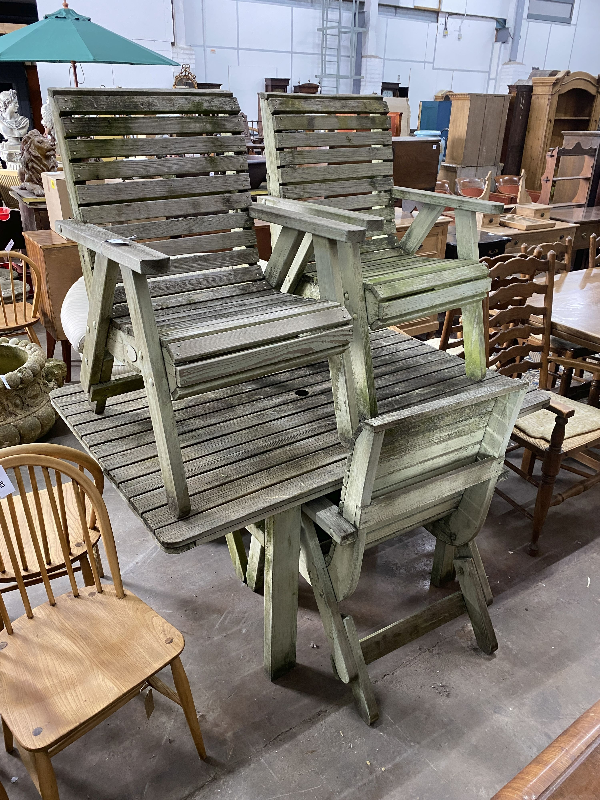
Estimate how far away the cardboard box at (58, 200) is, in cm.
319.9
